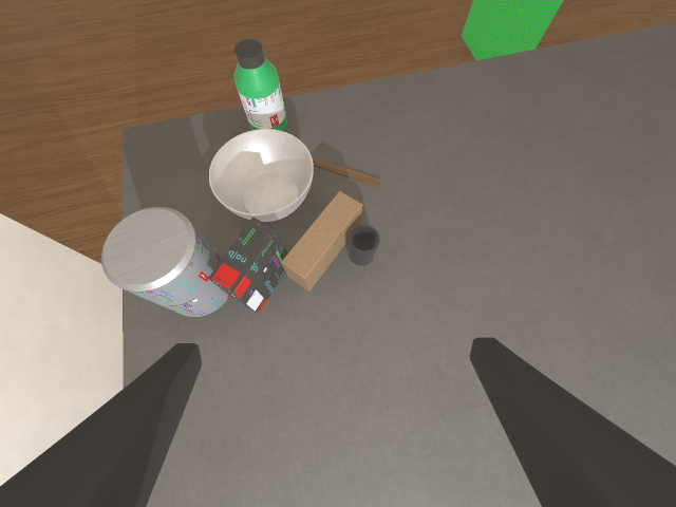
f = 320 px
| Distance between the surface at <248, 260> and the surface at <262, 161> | 6.8 inches |
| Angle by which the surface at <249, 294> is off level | 90° |
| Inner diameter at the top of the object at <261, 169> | 4.3 inches |
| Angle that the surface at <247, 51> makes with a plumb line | 90° |
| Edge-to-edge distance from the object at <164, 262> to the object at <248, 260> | 0.4 inches |
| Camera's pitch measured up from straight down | 22° |
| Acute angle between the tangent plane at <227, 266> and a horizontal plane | 0° |
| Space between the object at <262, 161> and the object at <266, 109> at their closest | 1.5 inches |
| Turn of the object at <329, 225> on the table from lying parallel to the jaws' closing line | 53° |
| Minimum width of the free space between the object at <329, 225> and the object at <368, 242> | 0.2 inches |
